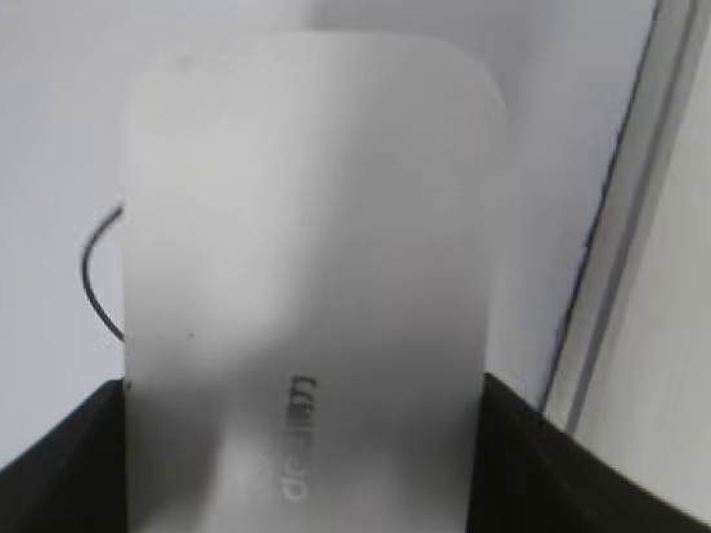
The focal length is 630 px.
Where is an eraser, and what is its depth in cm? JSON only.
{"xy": [307, 310], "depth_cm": 10.5}
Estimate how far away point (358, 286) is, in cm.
10.4
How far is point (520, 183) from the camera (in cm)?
22.4
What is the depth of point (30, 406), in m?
0.25
